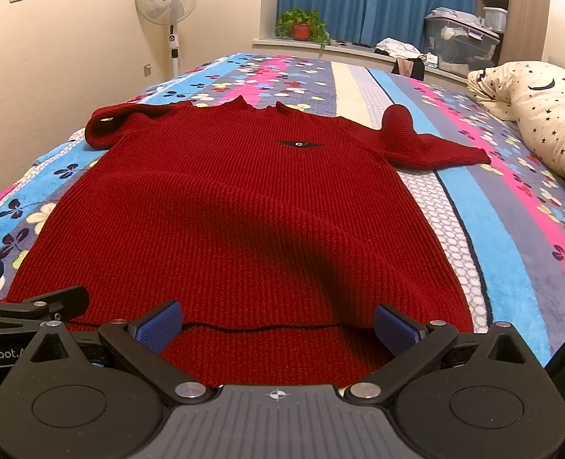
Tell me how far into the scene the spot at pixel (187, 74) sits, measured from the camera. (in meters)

about 1.06 meters

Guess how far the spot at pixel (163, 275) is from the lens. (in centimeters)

about 27 centimeters

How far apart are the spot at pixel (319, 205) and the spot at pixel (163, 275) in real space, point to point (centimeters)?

about 21 centimeters

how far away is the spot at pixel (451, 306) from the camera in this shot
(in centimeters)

about 25 centimeters

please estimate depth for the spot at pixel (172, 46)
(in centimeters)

about 178 centimeters

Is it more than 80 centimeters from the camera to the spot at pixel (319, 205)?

no

